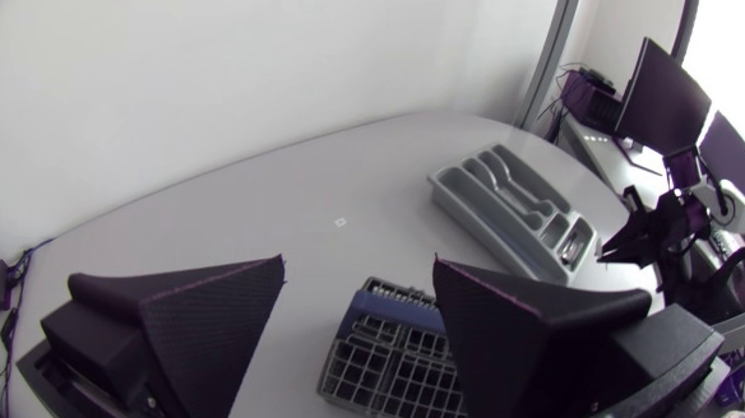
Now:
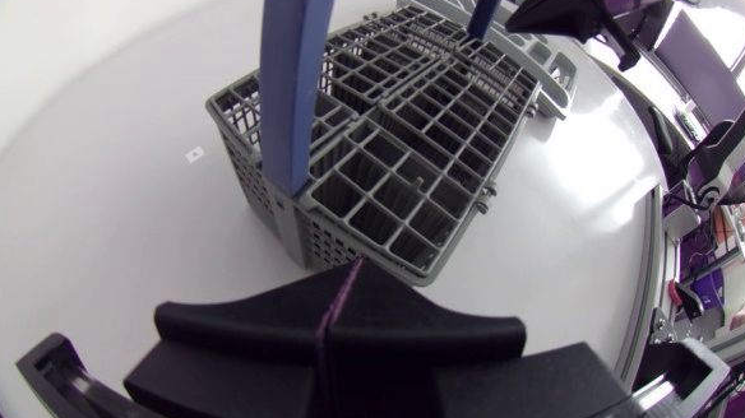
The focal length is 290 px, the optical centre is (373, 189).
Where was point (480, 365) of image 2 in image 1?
on the gripper
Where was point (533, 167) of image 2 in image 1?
hidden
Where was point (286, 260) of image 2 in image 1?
[314, 407]
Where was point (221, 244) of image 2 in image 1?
[274, 389]
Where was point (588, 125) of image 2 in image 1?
hidden
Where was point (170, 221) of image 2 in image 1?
hidden
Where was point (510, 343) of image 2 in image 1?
on the gripper
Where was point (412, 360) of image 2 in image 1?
on the gripper
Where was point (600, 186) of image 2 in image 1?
hidden
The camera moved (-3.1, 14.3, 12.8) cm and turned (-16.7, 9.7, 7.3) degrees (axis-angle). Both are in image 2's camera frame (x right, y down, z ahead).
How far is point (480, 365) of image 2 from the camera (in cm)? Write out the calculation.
In image 1: it moves with the camera, so can't triangulate
Estimated depth ≈ 3.7 cm
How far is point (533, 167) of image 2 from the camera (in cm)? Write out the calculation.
In image 1: hidden, so can't triangulate
Estimated depth ≈ 32.5 cm
